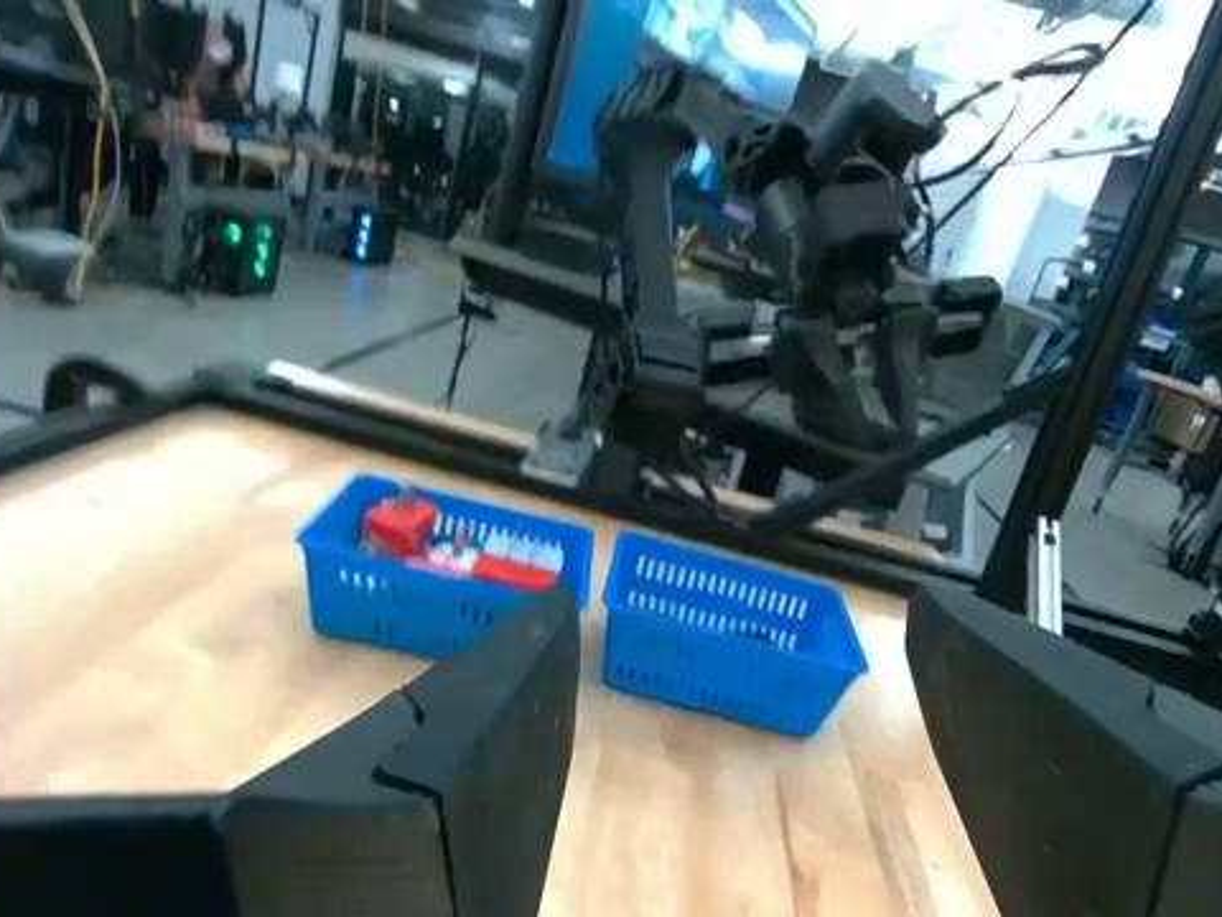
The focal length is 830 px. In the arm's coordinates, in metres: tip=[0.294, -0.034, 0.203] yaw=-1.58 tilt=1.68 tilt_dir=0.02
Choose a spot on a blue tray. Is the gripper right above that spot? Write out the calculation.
Blue tray: at (734, 645)
Where the gripper would land: below the picture
Error right in the picture ≈ 0.067 m
Error up in the picture ≈ 0.296 m
Picture right, in the arm's axes = (cos(yaw), sin(yaw)) = (cos(-1.58), sin(-1.58)) = (-0.009, -1.000)
Picture up, in the arm's axes = (-sin(yaw), cos(yaw)) = (1.000, -0.009)
Move = error right * picture right + error up * picture up = 0.067 * (-0.009, -1.000) + 0.296 * (1.000, -0.009) = (0.295, -0.070) m
New position = tip + move = (0.294, -0.034) + (0.295, -0.070) = (0.589, -0.104) m
Length of the move = sqrt(0.295^2 + (-0.070)^2) = 0.303 m
Lined up (within 0.02 m)? 0.303 >= 0.02, so no
